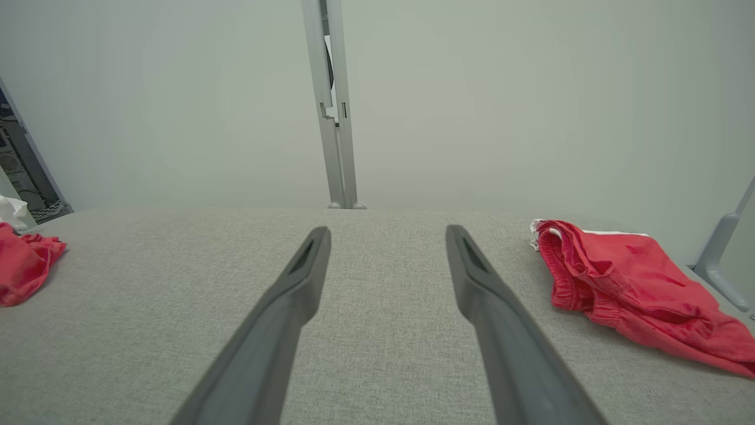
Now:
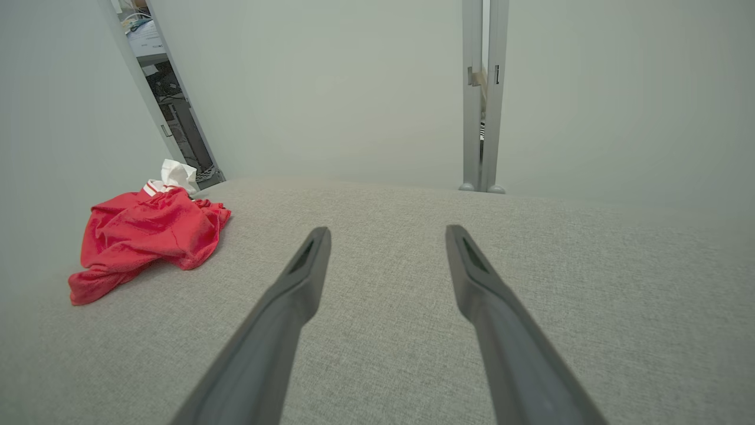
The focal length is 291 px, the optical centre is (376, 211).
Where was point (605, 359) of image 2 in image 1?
[368, 316]
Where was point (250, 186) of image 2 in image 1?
[94, 217]
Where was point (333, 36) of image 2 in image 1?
[192, 67]
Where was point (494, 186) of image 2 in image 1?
[357, 204]
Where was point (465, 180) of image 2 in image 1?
[332, 200]
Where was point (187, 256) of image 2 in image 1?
[10, 291]
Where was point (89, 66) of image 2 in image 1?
out of view
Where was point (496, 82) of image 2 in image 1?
[345, 116]
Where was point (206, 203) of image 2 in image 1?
[37, 237]
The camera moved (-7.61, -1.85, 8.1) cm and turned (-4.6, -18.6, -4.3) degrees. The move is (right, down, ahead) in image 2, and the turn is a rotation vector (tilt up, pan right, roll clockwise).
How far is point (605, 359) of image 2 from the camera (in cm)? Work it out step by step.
Match in image 1: (368, 316)
Lens distortion: too large to triangulate
Depth ≈ 18.3 cm
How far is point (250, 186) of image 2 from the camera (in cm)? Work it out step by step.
Match in image 1: (94, 217)
Lens distortion: too large to triangulate
Depth ≈ 56.0 cm
